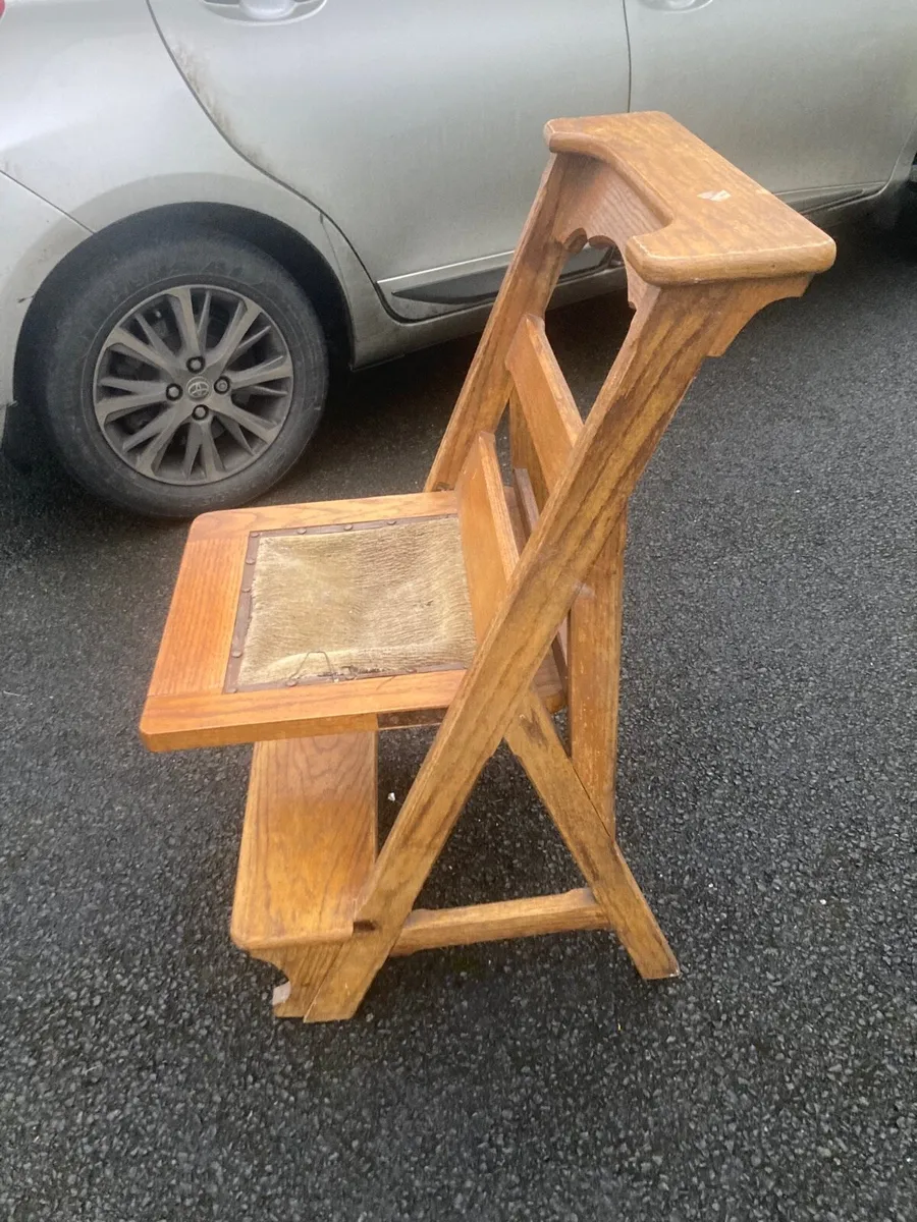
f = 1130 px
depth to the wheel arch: 2.07 m
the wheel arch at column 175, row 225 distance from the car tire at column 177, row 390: 0.30 m
